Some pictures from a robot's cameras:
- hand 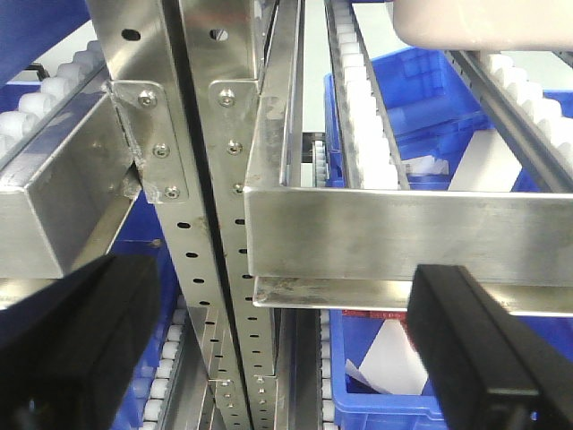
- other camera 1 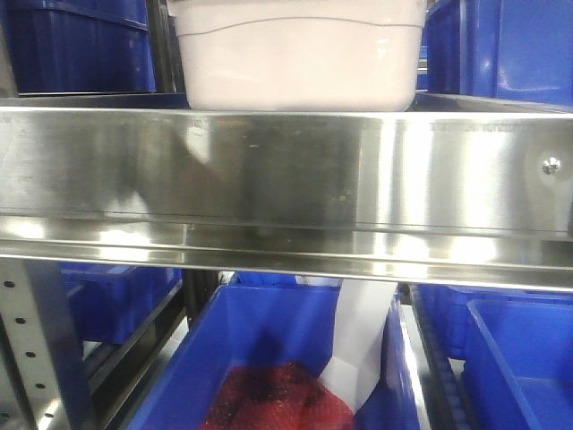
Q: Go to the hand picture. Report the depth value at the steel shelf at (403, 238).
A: 0.25 m
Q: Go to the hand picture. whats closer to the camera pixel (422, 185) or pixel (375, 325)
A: Pixel (375, 325)
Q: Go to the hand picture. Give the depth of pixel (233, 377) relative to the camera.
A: 0.75 m
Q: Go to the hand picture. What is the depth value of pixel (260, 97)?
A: 0.33 m
